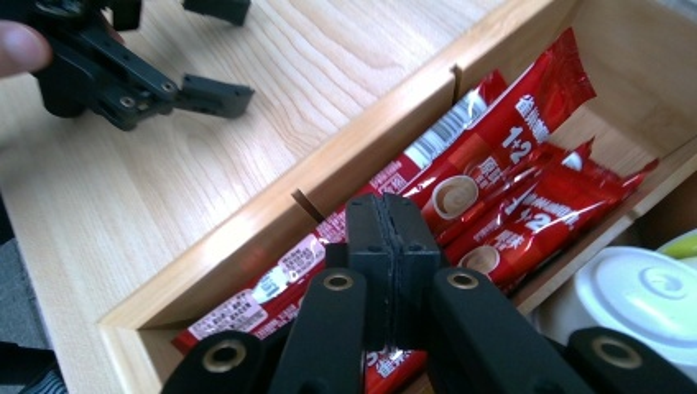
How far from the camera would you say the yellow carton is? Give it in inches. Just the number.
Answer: no yellow carton in this image
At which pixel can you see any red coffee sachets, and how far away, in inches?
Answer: (500, 173), 4.9 inches
